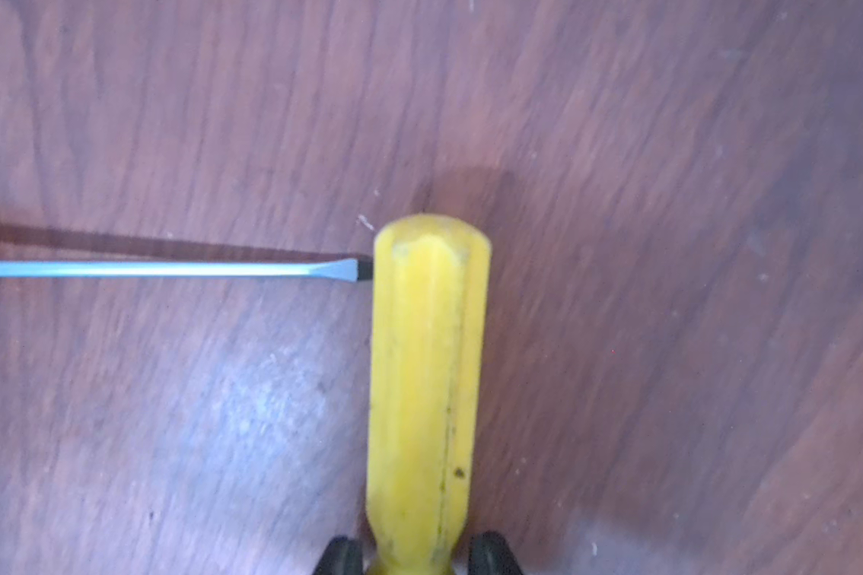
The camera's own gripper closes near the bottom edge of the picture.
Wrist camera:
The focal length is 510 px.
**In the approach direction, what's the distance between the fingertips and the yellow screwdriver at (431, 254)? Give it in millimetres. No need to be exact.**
Roughly 6 millimeters.

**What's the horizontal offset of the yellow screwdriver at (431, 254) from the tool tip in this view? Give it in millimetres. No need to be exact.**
1 millimeter to the right.

